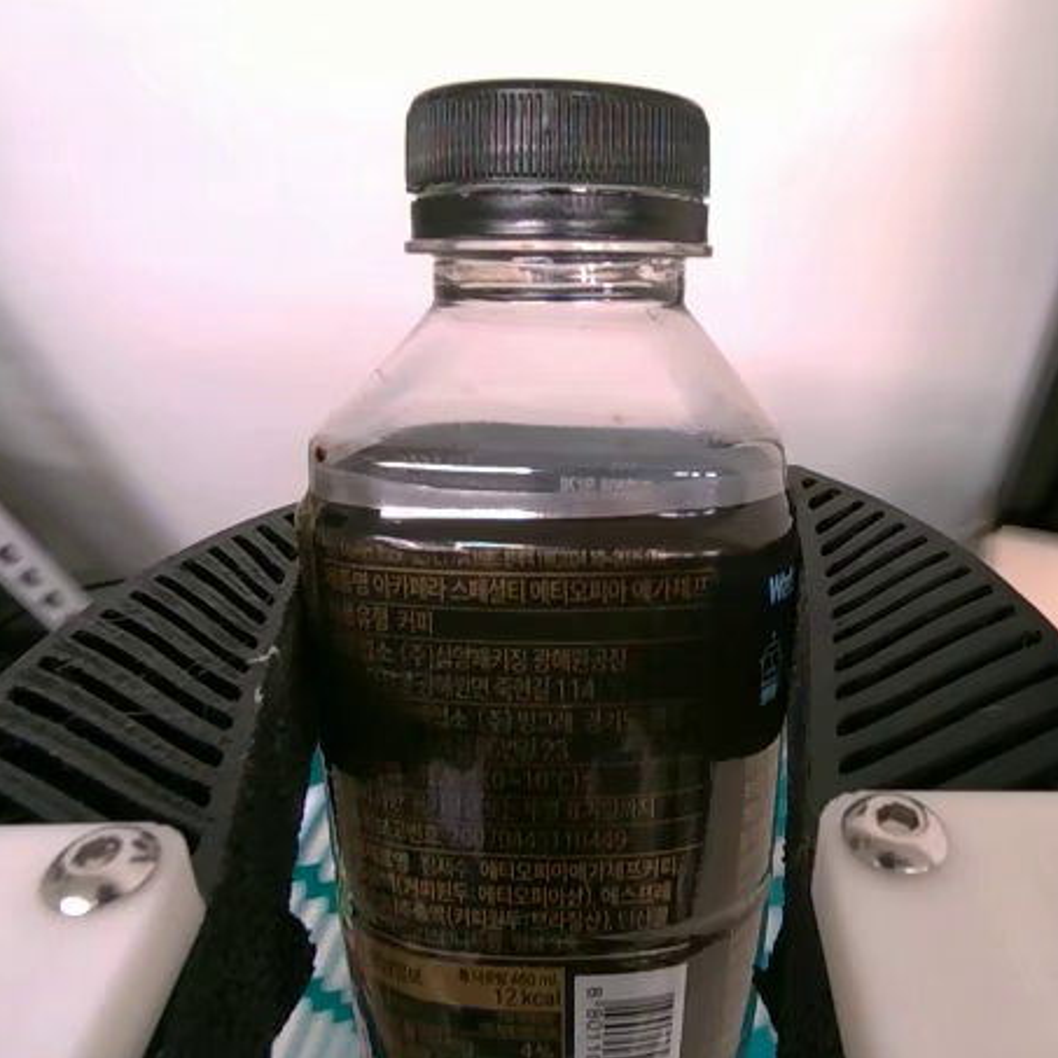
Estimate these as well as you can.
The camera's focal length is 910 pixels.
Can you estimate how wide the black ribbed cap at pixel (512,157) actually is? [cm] The black ribbed cap at pixel (512,157): about 1.6 cm.
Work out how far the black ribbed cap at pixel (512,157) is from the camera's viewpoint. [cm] Approximately 9.8 cm.
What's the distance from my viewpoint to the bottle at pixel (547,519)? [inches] Approximately 3.6 in.
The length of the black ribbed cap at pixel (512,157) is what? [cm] My estimate is 3.5 cm.
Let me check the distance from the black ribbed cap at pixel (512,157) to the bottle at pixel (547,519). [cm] Approximately 4.0 cm.
